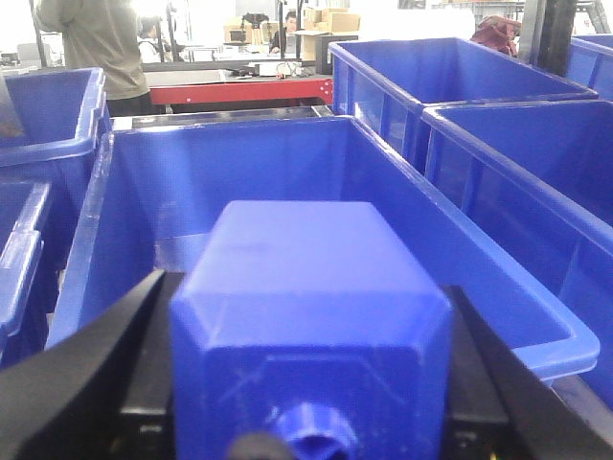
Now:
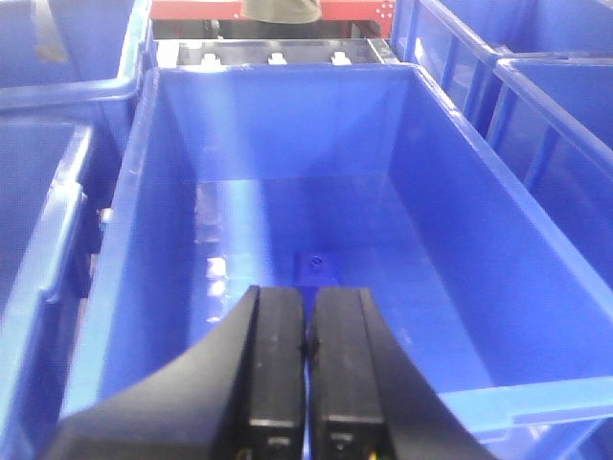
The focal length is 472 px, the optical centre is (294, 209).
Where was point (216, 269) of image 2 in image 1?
hidden
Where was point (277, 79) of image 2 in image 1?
[228, 135]
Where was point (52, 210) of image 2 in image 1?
[12, 255]
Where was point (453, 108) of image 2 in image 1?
[388, 148]
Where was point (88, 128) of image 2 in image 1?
[46, 185]
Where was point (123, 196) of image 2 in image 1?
[81, 238]
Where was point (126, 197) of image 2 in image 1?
[85, 239]
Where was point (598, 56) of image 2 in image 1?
[510, 100]
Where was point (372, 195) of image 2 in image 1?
hidden
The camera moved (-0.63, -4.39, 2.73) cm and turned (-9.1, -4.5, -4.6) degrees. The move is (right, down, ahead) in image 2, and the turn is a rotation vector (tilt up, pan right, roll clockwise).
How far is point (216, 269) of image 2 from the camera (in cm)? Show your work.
In image 1: hidden, so can't triangulate
Estimated depth: about 55.1 cm
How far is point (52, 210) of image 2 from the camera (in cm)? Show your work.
In image 1: (12, 255)
Lens distortion: small
Corrected for the turn = (12, 255) rotated by (9.1, 4.5, 4.6) degrees = (60, 159)
Parallax in y = 159 - 210 = -51 px
Pixels from centre = 159 - 209 = -50 px
Depth = (focal length * move down - pixels from centre * move ahead) / parallax = (472 * (-4.39) - (-50) * 2.73) / (-51) = (-2072.08 - (-136.5)) / (-51) = -1935.58 / (-51) = 38.0 cm
